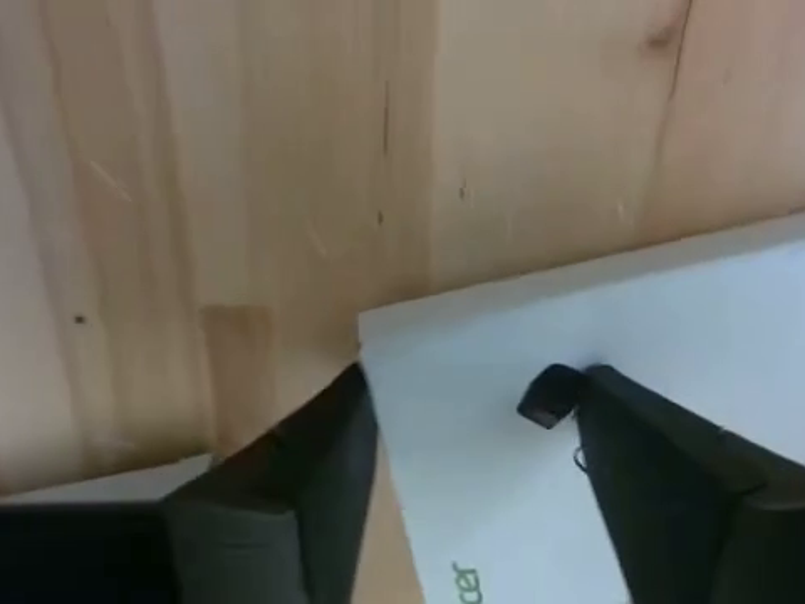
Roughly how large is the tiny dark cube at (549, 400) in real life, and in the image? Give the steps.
Real size ~ 1.2 cm
Edges: (536, 423), (570, 366)
Size in pixels = sqrt((570 - 536)**2 + (423 - 366)**2) = 66 px
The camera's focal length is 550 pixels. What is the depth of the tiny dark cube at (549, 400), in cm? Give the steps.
Depth = focal length * real size / size in pixels = 550 * 1.2 / 66 = 10.0 cm
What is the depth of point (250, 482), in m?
0.062
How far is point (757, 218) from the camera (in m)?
0.112
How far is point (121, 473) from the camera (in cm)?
11.6
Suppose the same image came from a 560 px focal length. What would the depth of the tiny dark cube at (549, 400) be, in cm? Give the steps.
Depth = focal length * real size / size in pixels = 560 * 1.2 / 66 = 10.2 cm
